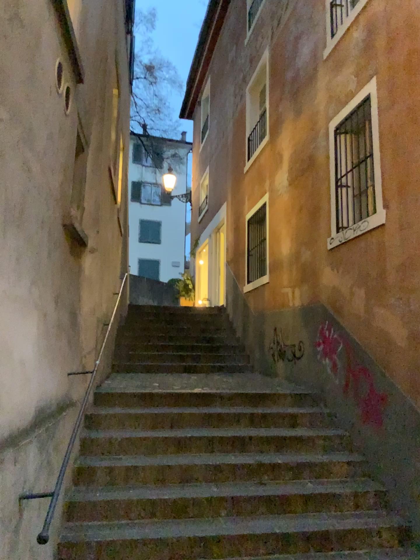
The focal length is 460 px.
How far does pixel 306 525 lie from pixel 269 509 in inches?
13.0

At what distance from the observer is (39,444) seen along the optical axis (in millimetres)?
2637

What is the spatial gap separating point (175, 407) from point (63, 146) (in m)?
2.61

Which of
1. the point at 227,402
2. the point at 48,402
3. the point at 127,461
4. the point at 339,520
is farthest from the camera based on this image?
the point at 227,402

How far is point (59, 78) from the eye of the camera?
332cm

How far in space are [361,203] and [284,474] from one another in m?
2.58

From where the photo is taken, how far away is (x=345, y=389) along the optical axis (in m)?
4.54

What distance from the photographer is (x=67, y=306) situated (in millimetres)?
4082

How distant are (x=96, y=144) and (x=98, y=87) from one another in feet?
2.03

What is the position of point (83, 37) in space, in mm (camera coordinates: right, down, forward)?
(-1004, -1887, 3684)

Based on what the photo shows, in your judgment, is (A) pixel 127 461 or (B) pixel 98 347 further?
(B) pixel 98 347

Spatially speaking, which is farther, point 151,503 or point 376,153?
point 376,153

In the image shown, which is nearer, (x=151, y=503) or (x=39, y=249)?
(x=39, y=249)

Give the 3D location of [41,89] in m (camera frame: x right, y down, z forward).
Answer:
(-1.05, -1.16, 2.90)

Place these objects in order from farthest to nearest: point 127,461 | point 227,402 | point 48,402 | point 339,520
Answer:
point 227,402 → point 127,461 → point 339,520 → point 48,402

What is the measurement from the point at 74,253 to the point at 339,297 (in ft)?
8.98

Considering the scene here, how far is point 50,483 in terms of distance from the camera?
2711 mm

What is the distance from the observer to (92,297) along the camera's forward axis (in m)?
4.84

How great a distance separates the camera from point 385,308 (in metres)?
3.99

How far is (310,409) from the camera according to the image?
4820 millimetres

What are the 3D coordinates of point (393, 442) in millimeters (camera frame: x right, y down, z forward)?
(1499, 1363, 3752)

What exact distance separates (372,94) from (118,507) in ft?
13.8

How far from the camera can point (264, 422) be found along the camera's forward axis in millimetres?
4488
